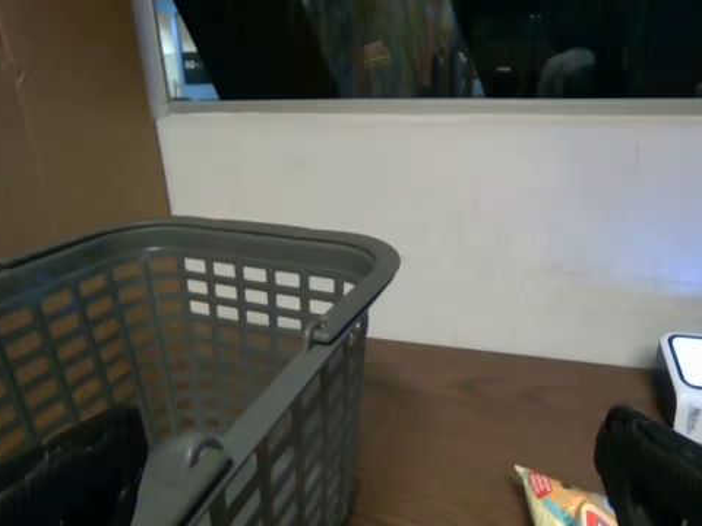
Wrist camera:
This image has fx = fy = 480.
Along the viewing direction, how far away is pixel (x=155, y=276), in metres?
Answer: Around 0.490 m
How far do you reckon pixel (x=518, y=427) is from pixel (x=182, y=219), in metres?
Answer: Around 0.462 m
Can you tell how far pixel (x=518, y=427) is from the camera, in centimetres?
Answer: Around 57.9 cm
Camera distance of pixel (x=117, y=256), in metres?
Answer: Around 0.458 m
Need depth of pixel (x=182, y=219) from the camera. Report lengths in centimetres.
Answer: Around 48.9 cm
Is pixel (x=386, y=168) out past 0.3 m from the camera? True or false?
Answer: True
